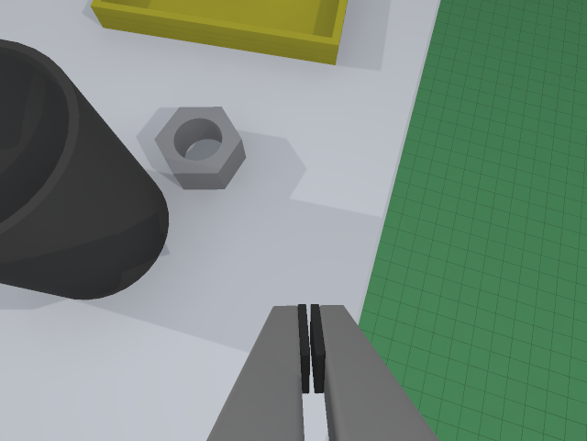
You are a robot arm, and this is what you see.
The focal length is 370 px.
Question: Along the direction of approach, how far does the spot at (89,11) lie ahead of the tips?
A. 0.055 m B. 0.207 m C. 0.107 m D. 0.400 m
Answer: B

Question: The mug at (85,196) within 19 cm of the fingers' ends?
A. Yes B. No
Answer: A

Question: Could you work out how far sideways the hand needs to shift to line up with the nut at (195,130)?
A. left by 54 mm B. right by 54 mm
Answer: A

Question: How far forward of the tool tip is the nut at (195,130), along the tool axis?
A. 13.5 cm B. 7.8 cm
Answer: A

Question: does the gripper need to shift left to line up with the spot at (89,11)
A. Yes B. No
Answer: A

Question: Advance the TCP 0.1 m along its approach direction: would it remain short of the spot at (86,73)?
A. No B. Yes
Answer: B

